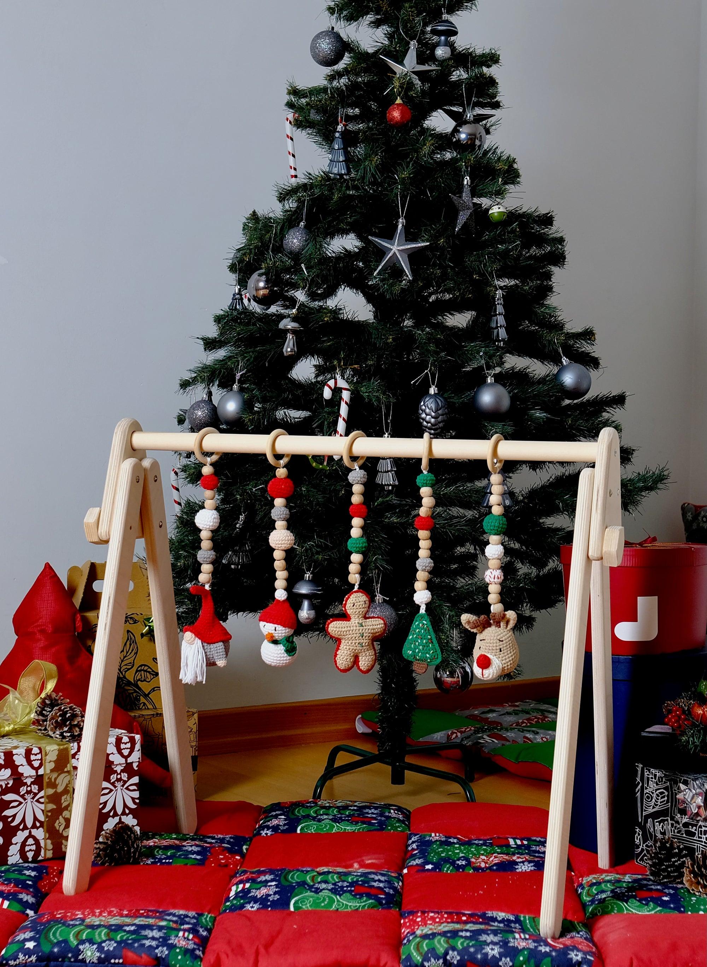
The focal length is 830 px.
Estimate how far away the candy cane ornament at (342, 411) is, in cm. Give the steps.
Edges: (327, 382), (344, 435)
Physical span ≈ 8.9 cm
Apparent span = √((344 − 327)² + (435 − 382)²) = 56 px
Depth = focal length × physical span / apparent span = 830 × 8.9 / 56 = 131.9 cm
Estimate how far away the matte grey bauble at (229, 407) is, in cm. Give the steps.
Edges: (235, 384), (235, 423)
Physical span ≈ 6.3 cm
Apparent span = 423 − 384 = 39 px
Depth = focal length × physical span / apparent span = 830 × 6.3 / 39 = 134.1 cm
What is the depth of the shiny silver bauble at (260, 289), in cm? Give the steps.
Edges: (252, 274), (269, 307)
Physical span ≈ 6.2 cm
Apparent span = √((269 − 252)² + (307 − 274)²) = 37 px
Depth = focal length × physical span / apparent span = 830 × 6.2 / 37 = 139.1 cm
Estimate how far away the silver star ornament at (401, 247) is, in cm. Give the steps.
Edges: (401, 217), (374, 275)
Physical span ≈ 10.2 cm
Apparent span = √((401 − 374)² + (275 − 217)²) = 64 px
Depth = focal length × physical span / apparent span = 830 × 10.2 / 64 = 132.3 cm
